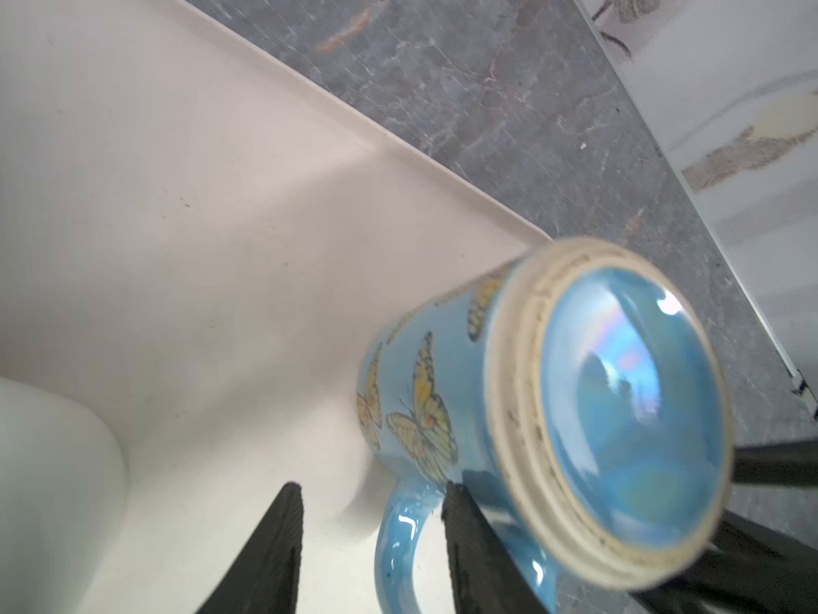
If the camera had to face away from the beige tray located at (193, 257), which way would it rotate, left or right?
right

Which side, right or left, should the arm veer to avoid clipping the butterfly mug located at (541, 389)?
left

